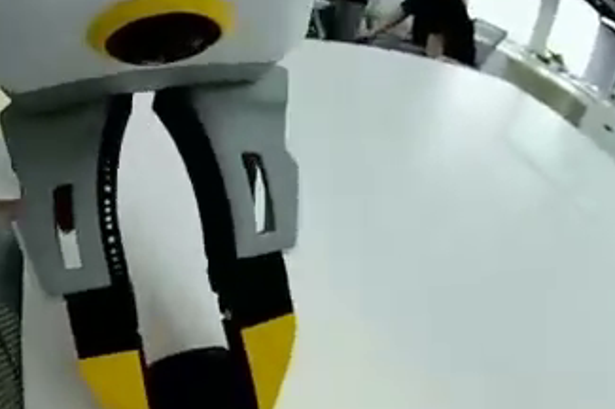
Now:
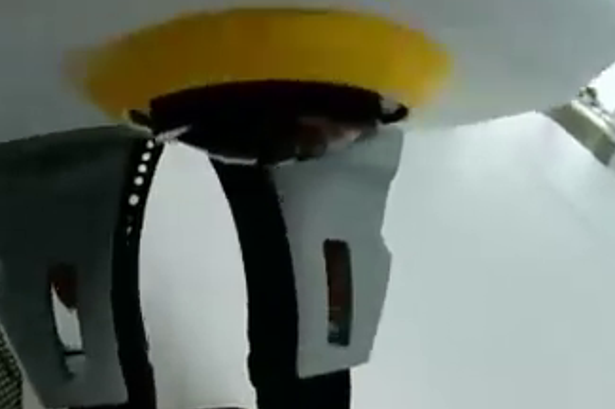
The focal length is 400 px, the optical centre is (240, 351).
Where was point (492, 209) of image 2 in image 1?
[442, 161]
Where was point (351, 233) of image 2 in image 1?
[262, 147]
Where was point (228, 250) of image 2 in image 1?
[195, 212]
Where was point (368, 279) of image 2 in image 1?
[281, 180]
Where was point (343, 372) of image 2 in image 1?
[275, 254]
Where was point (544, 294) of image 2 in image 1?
[495, 228]
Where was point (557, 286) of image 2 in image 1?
[509, 222]
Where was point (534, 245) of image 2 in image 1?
[485, 188]
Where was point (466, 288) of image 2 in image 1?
[414, 225]
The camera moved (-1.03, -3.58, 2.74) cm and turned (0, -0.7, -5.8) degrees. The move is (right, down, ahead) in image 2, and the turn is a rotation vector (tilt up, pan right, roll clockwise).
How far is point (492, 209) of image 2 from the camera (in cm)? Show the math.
Same point in image 1: (442, 161)
Lens distortion: too large to triangulate
Estimated depth ≈ 29.4 cm
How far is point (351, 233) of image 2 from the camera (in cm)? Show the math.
Same point in image 1: (262, 147)
Lens distortion: too large to triangulate
Estimated depth ≈ 8.4 cm
